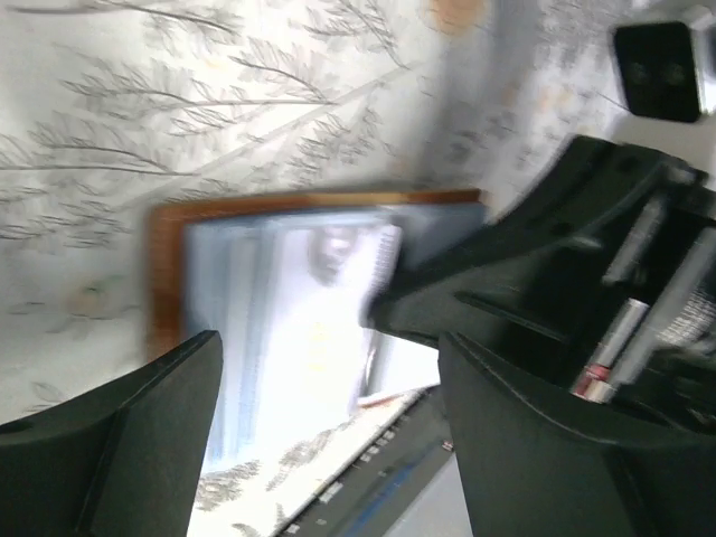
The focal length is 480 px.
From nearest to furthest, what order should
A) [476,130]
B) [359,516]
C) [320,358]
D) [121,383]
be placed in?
[121,383] < [320,358] < [476,130] < [359,516]

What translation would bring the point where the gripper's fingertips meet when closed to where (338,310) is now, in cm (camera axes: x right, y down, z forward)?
(0.1, -0.4, 3.4)

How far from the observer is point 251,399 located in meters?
0.170

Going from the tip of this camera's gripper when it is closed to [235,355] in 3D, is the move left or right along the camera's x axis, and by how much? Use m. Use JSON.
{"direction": "left", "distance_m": 0.032}

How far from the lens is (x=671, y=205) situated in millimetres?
181

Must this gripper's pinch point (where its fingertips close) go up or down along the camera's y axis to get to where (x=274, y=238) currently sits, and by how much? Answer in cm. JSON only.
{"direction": "up", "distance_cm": 3.0}

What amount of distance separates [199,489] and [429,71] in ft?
0.633

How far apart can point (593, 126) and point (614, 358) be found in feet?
0.787

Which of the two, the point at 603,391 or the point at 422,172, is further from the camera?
the point at 422,172

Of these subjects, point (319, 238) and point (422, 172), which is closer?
point (319, 238)

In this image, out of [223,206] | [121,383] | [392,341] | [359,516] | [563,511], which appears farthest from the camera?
[359,516]

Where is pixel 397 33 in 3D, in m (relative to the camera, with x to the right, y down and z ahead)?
(0.014, -0.085, 0.175)

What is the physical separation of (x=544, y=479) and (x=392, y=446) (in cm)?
25.6

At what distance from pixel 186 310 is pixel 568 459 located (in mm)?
115

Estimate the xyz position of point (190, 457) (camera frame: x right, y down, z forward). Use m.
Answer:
(-0.041, 0.046, 0.114)

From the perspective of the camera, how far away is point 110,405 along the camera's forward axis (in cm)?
8.2

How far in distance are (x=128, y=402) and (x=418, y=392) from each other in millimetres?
251

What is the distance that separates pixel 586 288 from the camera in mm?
193

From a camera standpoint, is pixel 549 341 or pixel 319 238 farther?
pixel 549 341

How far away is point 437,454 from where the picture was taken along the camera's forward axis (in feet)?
1.254

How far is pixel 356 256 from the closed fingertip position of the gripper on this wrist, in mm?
38

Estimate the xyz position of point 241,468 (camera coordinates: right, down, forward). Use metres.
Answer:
(-0.051, 0.086, 0.204)

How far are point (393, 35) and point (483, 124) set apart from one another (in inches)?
3.54

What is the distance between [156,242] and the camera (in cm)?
13.4

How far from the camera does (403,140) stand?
0.202 metres

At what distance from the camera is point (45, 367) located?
12.3 cm

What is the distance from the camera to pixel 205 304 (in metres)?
0.144
